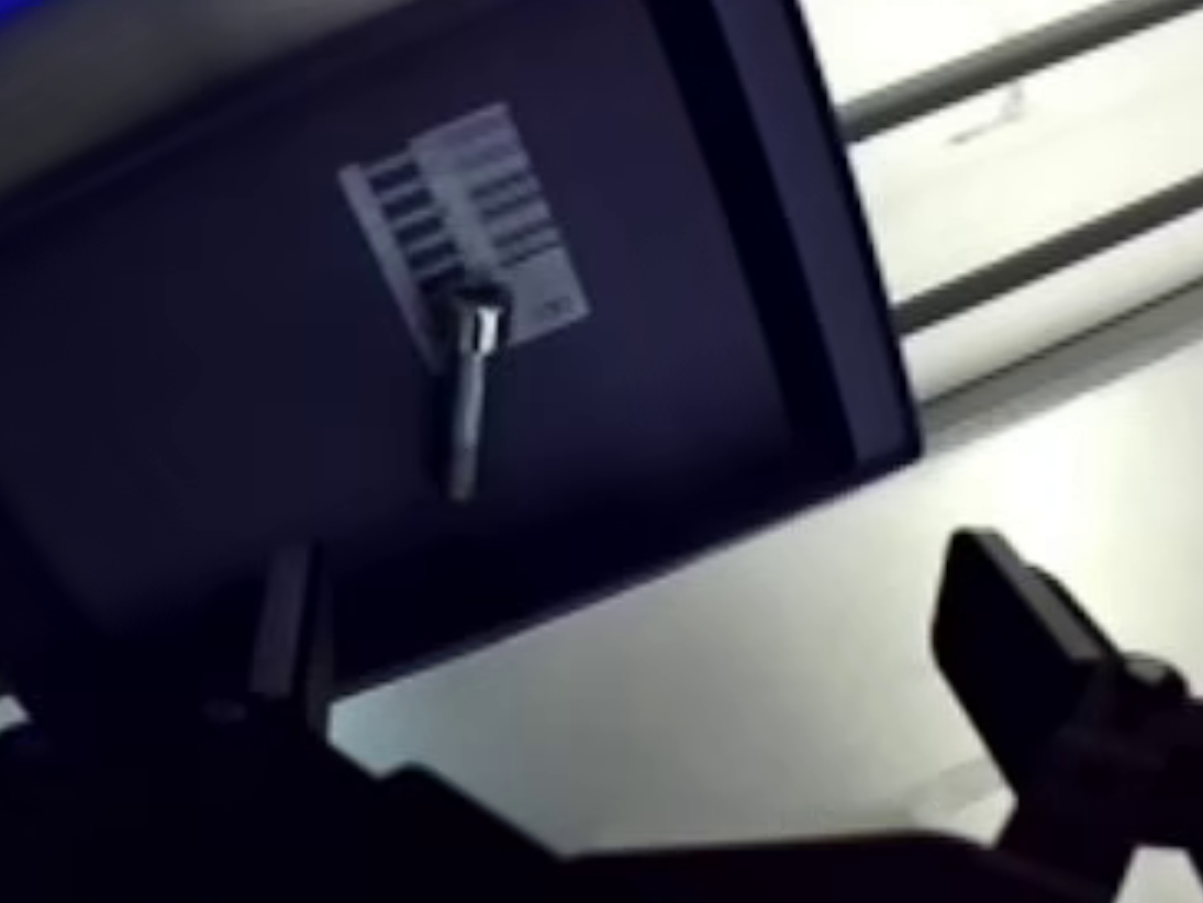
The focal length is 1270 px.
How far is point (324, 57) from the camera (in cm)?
22.0
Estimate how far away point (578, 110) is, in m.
0.243
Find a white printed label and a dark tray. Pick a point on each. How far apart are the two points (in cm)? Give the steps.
White printed label: at (446, 202), depth ≈ 25.1 cm
Dark tray: at (123, 387), depth ≈ 26.8 cm
Offset across the image ≈ 7.8 cm
Depth offset = 26.8 - 25.1 = 1.7 cm
Distance = sqrt(offset across the image^2 + depth offset^2) = sqrt(7.8^2 + 1.7^2) = 8.0 cm
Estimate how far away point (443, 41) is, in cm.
23.5
